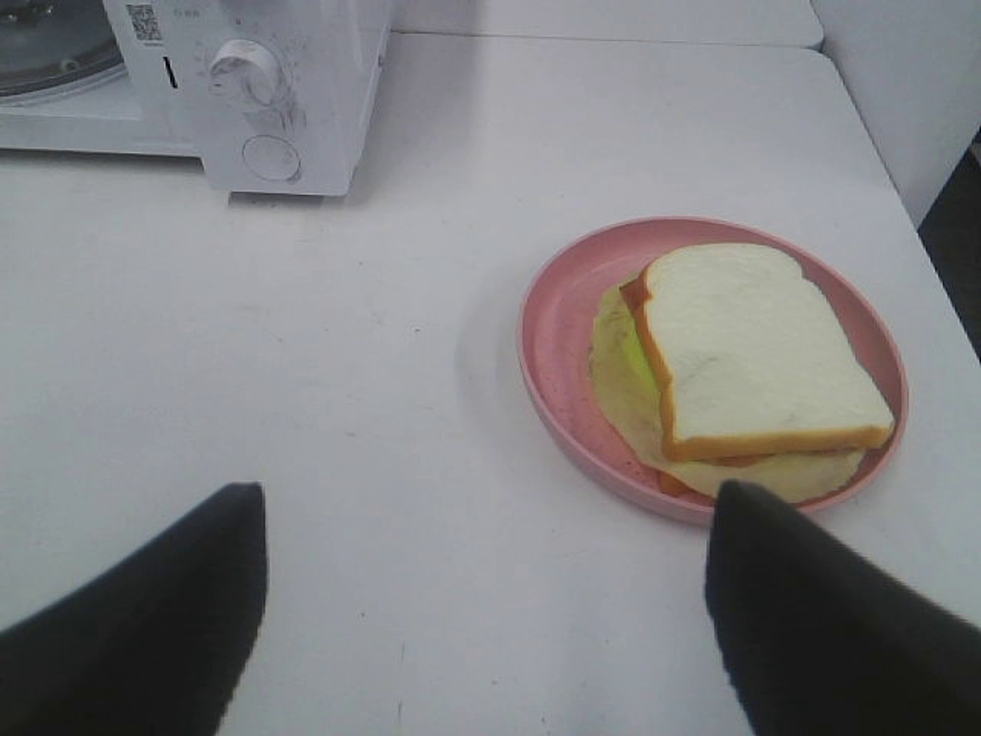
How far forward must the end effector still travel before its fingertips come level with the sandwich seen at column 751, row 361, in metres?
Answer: about 0.253 m
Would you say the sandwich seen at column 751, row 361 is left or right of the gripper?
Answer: right
